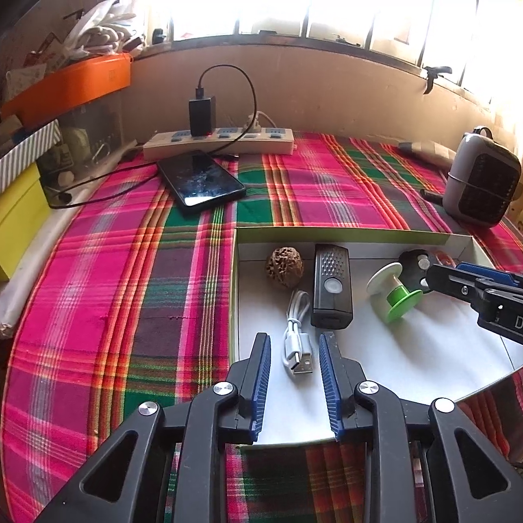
The spot occupied by the black phone @ (200, 184) is where the walnut @ (284, 266) needs to end up; what move in the camera's left/right, up/down and forward/back directions gets it there?
A. left by 10.3 cm, up by 10.2 cm, forward by 9.4 cm B. left by 10.3 cm, down by 10.2 cm, forward by 9.4 cm C. right by 10.3 cm, up by 10.2 cm, forward by 9.4 cm D. right by 10.3 cm, down by 10.2 cm, forward by 9.4 cm
A.
Is the width of the walnut smaller than 1.6 cm?
A. No B. Yes
A.
